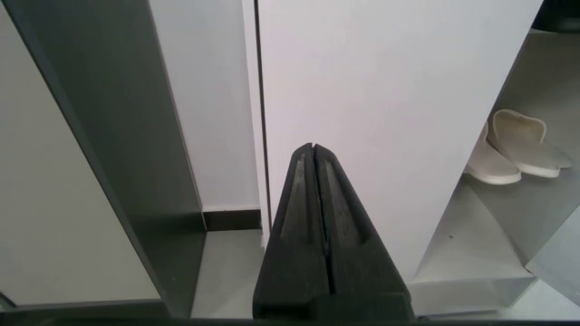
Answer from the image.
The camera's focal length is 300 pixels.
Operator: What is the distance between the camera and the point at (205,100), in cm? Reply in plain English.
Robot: Seen from the camera, the point at (205,100) lies at a depth of 59.7 cm.
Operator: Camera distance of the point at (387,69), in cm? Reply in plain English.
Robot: The point at (387,69) sits 28.9 cm from the camera.
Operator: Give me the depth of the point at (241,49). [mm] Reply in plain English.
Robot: In camera coordinates, the point at (241,49) has a depth of 538 mm.
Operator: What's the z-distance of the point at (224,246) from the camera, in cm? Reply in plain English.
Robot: Measured from the camera, the point at (224,246) is 78.0 cm away.
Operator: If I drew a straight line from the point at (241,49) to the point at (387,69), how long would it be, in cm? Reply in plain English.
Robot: The distance from the point at (241,49) to the point at (387,69) is 33.2 cm.
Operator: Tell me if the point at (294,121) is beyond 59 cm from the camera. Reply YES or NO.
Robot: NO
